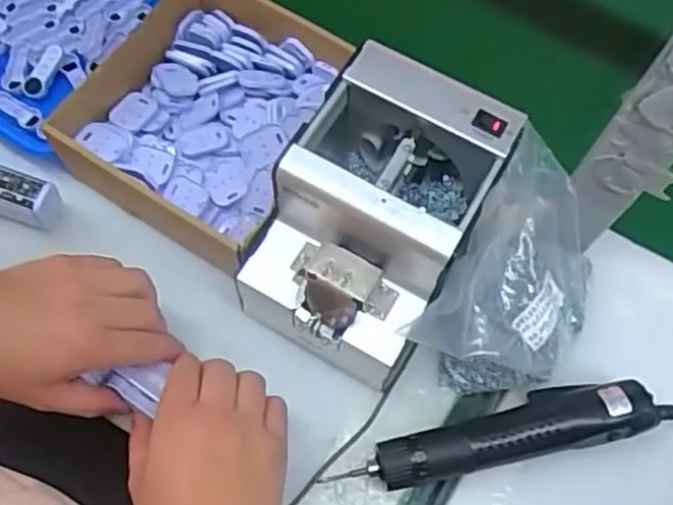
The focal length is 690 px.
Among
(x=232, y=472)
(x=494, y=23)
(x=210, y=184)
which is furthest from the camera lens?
(x=494, y=23)

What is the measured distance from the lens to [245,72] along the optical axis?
590mm

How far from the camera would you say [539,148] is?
456mm

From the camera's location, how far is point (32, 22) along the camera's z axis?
631 mm

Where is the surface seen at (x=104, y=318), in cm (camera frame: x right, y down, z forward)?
(-15.0, 4.3, 44.8)

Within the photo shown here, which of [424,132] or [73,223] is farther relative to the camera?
[73,223]

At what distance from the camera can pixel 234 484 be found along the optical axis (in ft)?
1.347

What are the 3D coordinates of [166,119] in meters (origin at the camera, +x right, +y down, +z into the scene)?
(-0.145, -0.113, 0.591)

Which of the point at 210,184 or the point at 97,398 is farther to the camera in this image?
the point at 210,184

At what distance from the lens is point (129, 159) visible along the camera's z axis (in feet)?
1.841

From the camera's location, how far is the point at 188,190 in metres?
0.553

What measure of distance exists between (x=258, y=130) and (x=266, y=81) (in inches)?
1.96

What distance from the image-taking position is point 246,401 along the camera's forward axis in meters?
0.455

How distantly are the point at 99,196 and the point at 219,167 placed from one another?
0.107 meters

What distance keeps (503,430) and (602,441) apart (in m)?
0.070

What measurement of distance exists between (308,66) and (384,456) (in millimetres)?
323

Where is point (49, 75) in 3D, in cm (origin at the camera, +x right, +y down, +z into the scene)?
(-24.9, -15.4, 60.1)

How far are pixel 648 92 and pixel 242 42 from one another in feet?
1.106

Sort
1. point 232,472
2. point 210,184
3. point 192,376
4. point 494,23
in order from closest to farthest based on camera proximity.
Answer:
point 232,472 → point 192,376 → point 210,184 → point 494,23

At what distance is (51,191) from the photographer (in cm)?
56.1

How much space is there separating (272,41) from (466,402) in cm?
33.9

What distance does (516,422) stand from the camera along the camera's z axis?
489 millimetres

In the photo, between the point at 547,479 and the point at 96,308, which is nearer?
the point at 96,308
